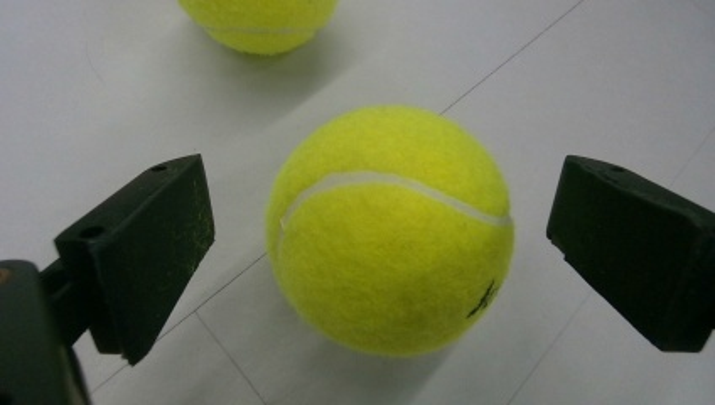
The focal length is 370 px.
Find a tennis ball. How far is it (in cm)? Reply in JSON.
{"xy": [390, 228], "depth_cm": 7.1}
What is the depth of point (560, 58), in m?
0.183
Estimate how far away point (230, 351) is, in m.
0.114
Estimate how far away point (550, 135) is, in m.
0.164
